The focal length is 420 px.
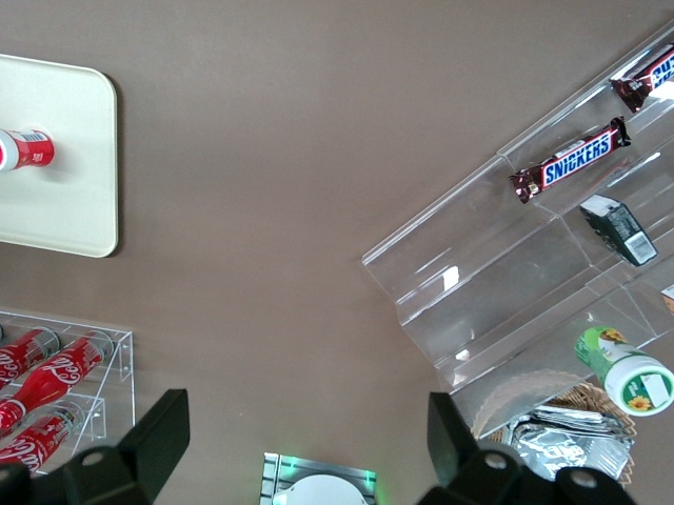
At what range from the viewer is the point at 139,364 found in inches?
27.08

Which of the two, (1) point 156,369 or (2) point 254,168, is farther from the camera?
(1) point 156,369

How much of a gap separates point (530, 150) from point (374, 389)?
1.379ft

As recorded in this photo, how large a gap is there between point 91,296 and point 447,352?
55.5 cm

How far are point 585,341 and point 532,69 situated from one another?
33.2 cm

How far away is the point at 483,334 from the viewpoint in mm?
616

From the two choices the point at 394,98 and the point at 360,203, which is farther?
the point at 360,203

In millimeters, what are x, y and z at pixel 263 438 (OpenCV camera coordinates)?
(-136, 324, 717)

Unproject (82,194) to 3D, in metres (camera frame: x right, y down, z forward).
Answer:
(-0.372, -0.079, 0.601)

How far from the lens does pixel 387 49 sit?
51.6 cm

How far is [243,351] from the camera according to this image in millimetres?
664

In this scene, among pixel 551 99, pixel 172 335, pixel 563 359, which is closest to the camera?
pixel 551 99

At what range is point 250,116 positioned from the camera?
553 mm

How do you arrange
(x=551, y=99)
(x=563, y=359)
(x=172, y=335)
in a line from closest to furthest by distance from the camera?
1. (x=551, y=99)
2. (x=563, y=359)
3. (x=172, y=335)

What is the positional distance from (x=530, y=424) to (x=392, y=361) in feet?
0.693

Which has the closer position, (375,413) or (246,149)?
(246,149)

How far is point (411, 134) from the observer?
0.545 metres

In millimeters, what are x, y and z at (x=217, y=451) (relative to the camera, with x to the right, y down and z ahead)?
(-220, 354, 734)

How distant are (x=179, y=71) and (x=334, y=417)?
0.565m

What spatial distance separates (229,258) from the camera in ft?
2.019

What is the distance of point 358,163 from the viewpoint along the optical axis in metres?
0.561

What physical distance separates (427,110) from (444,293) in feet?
0.826

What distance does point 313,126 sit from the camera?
1.807 feet
